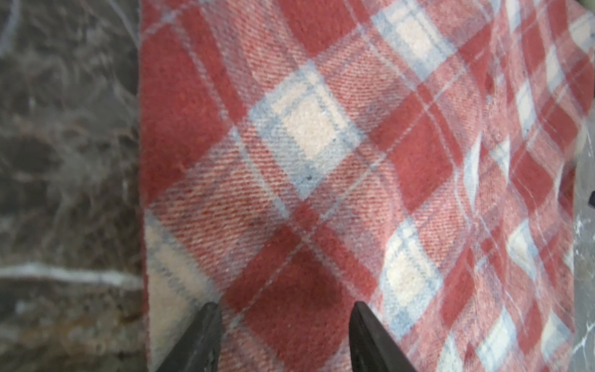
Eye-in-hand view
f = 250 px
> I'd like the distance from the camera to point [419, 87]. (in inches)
5.4in
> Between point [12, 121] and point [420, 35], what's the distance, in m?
0.180m
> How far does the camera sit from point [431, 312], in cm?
15.2cm
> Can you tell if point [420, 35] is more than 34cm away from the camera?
no
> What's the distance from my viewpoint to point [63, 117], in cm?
7.3cm
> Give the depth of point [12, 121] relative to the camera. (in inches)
2.6in
